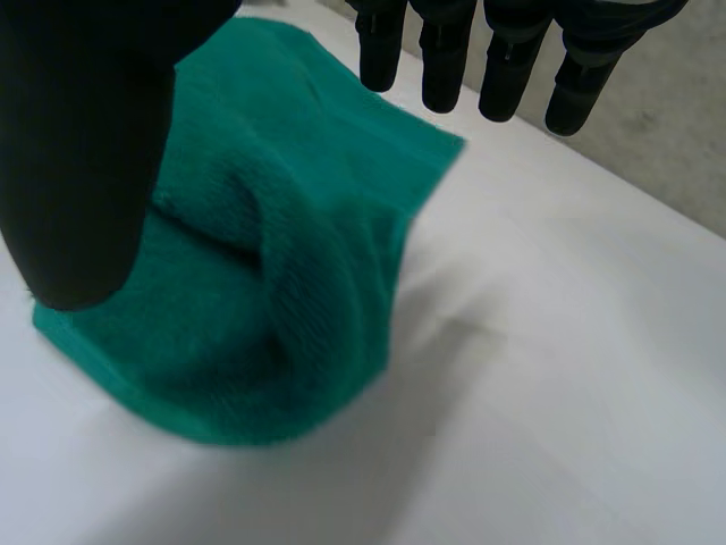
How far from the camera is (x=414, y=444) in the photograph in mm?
176

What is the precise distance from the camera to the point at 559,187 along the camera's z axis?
1.546 ft

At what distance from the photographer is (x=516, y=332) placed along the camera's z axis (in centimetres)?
25.2

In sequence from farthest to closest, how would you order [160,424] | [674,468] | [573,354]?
[573,354] > [674,468] > [160,424]

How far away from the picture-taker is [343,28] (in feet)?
2.32

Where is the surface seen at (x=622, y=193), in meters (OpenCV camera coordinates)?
(0.327, -0.094, 0.552)

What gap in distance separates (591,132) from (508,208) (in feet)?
1.13

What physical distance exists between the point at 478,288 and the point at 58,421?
0.21 metres

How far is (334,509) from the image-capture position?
0.482 feet

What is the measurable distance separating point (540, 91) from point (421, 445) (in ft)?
2.03

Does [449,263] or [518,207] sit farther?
[518,207]

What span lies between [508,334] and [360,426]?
4.50 inches

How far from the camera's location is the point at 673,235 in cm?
49.3

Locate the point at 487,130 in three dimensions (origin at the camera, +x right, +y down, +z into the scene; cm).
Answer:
(15.6, -17.0, 54.5)

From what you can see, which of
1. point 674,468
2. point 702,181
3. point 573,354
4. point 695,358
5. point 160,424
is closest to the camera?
point 160,424

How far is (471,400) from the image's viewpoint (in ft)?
0.67

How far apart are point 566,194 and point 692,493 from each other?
0.32m

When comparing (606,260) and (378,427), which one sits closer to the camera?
(378,427)

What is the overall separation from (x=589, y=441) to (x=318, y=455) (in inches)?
5.24

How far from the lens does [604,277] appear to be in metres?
0.34

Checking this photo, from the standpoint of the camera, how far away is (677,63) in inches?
21.31

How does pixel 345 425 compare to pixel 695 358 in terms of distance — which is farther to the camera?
pixel 695 358

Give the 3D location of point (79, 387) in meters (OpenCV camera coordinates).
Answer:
(-0.094, 0.040, 0.149)
